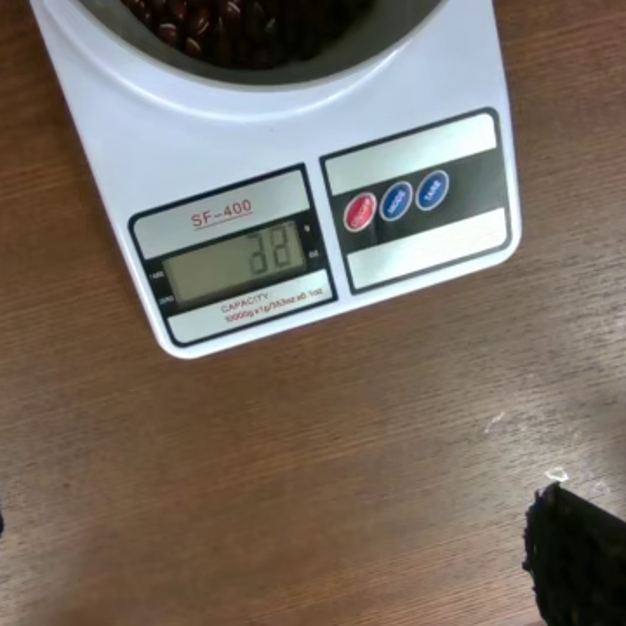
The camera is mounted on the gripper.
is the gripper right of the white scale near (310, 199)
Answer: Nope.
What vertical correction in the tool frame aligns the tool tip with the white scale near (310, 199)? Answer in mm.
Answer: up 18
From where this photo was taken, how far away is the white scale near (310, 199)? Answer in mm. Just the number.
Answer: 211
